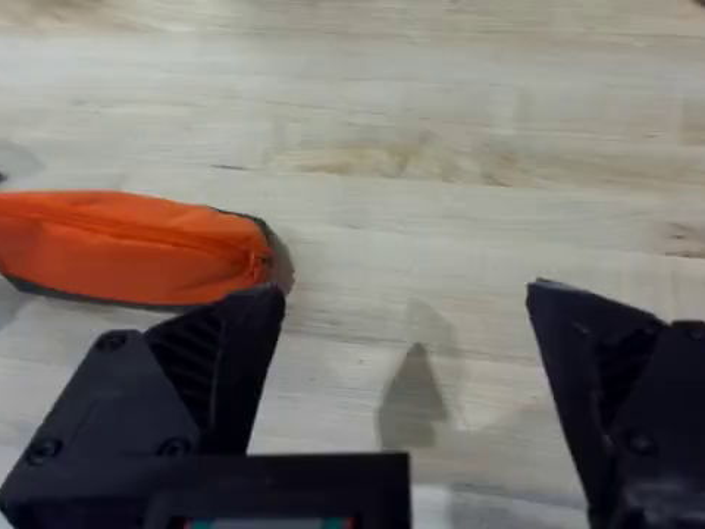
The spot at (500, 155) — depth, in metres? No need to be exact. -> 0.42
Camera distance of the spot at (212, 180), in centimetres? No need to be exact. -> 47
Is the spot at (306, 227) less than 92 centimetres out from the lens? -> Yes.
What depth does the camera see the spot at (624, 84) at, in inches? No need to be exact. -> 16
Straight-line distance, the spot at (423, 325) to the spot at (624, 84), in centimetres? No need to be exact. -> 25
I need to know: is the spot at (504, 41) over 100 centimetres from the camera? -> No.
